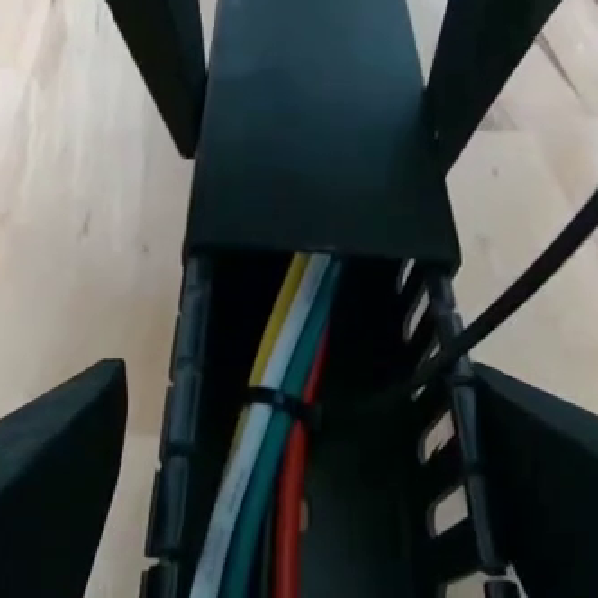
Which way and how far, horizontally and vertically, to line the fingers up with the ziptie at x=276, y=404 in centimeters? left 0.5 centimeters, down 0.1 centimeters
Find the distance between the ziptie at x=276, y=404 and the camera. Give it in centimeters. about 10.5 centimeters
